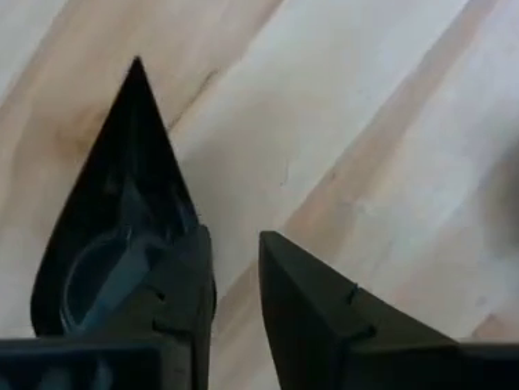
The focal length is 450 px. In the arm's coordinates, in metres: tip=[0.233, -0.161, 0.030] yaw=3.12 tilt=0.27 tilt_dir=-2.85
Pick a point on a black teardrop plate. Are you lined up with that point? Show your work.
Black teardrop plate: pixel (116, 180)
Spot straight below the gripper: (198, 195)
Gap right in the image ≈ -0.027 m
Gap up in the image ≈ 0.009 m
Image right, in the arm's axes = (cos(yaw), sin(yaw)) = (cos(3.12), sin(3.12)) = (-1.000, 0.022)
Image up, in the arm's axes = (-sin(yaw), cos(yaw)) = (-0.022, -1.000)
Move = gap right * image right + gap up * image up = -0.027 * (-1.000, 0.022) + 0.009 * (-0.022, -1.000) = (0.027, -0.010) m
Target = tip + move = (0.233, -0.161) + (0.027, -0.010) = (0.260, -0.171) m
Distance to move = sqrt(0.027^2 + (-0.010)^2) = 0.029 m
Lined up (within 0.02 m)? 0.029 >= 0.02, so no
